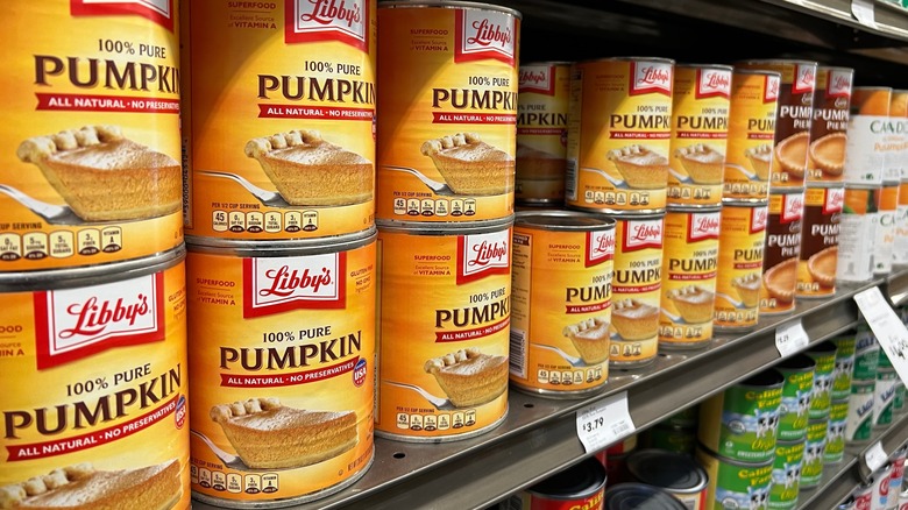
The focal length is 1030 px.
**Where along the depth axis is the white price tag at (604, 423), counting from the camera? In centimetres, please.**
74.8 cm

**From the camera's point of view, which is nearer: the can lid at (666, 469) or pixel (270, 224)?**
Pixel (270, 224)

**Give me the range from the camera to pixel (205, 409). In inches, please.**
22.2 in

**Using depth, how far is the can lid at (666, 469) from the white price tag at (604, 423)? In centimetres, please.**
22.2 cm

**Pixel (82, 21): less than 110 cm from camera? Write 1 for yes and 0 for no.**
1

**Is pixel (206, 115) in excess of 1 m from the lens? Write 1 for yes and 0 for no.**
0

